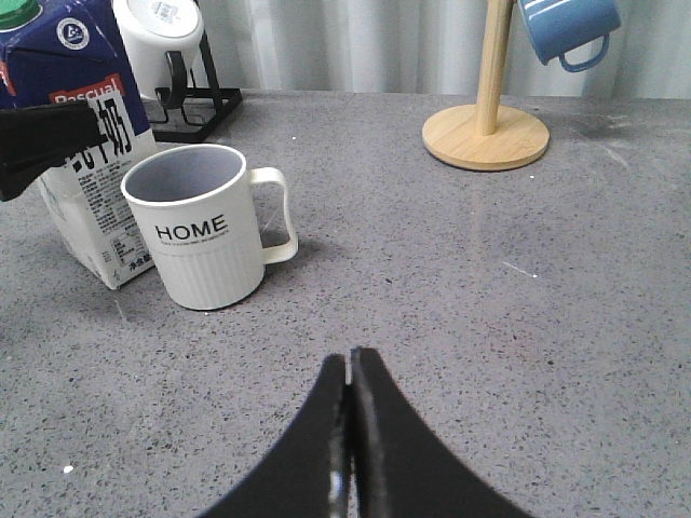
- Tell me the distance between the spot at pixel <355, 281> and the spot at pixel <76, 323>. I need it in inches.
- 8.2in
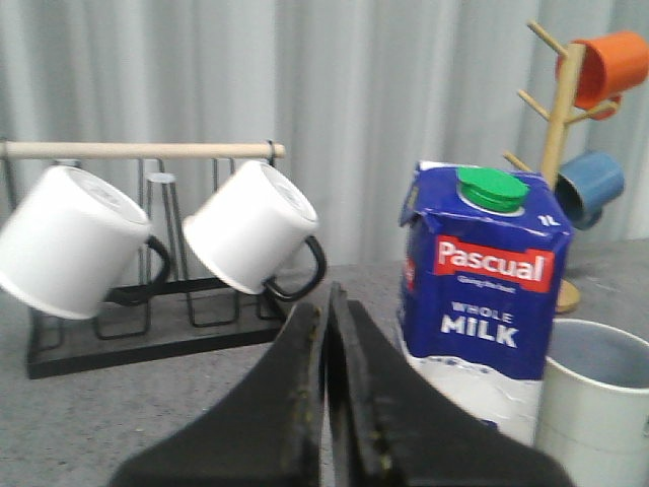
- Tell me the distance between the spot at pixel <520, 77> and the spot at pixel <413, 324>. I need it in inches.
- 21.7in
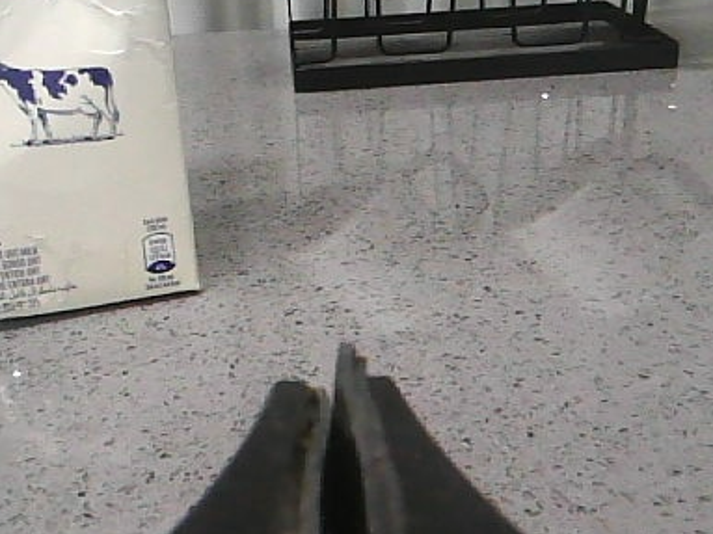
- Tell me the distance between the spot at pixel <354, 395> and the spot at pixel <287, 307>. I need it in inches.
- 8.3in
